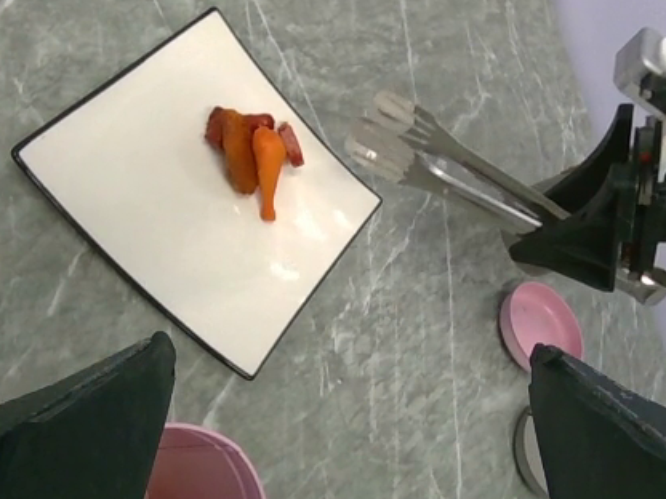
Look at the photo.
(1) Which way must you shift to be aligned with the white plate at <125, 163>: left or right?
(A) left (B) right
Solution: (A)
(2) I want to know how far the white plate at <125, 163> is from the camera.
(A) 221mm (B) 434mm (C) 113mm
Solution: (B)
